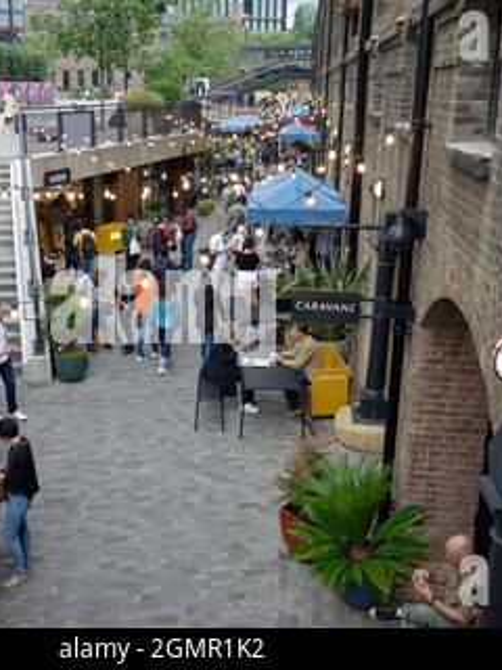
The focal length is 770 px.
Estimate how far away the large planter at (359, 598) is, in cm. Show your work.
Opposite edges: (341, 596), (379, 596)
True size: about 33.9 cm
Size in pixels = 379 - 341 = 38 px
Distance from the camera = focal length * true size / size in pixels = 770 * 33.9 / 38 = 686.9 cm
